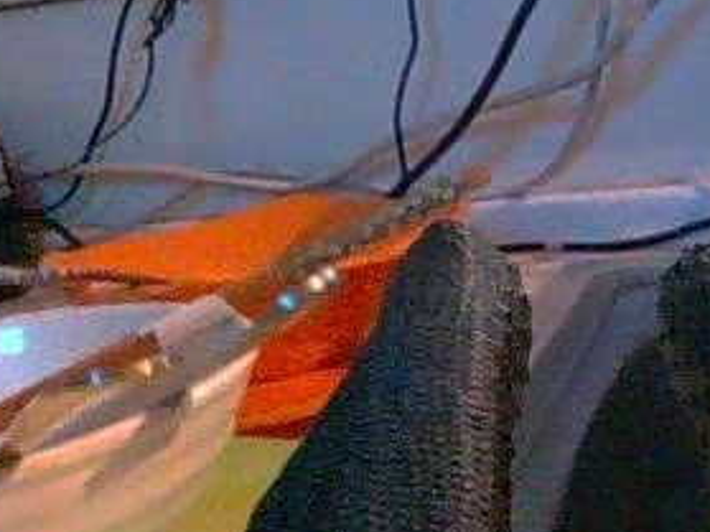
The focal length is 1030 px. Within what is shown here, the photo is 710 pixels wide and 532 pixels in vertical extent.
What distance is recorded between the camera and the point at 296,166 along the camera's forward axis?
2.165ft

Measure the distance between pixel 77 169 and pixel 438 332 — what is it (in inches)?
26.61

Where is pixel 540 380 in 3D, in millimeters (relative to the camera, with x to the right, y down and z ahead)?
(77, 47, 412)

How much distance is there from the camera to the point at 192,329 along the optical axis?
0.863 ft

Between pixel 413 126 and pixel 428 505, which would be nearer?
pixel 428 505

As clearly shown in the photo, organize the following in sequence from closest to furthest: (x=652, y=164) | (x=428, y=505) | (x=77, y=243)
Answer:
(x=428, y=505)
(x=652, y=164)
(x=77, y=243)

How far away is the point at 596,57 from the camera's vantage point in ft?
1.776

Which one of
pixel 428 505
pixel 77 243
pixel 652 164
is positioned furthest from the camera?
pixel 77 243

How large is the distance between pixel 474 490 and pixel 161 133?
25.83 inches

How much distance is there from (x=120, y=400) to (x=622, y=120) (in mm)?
424

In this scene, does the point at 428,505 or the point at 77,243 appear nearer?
the point at 428,505

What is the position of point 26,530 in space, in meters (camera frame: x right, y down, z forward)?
(-0.062, 0.051, 0.214)

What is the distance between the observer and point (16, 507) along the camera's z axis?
0.683 feet

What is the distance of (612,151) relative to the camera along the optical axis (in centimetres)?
58.9

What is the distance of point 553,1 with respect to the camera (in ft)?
1.860

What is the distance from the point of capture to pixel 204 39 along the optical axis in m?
0.669

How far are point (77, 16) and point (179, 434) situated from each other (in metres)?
0.534

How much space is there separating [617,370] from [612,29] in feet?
0.758

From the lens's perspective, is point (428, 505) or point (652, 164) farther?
point (652, 164)

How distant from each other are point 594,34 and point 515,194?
112 millimetres

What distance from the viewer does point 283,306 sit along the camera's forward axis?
0.199m

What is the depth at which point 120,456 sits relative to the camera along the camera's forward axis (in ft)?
0.727

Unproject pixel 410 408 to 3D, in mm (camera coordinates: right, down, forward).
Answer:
(4, 10, 71)
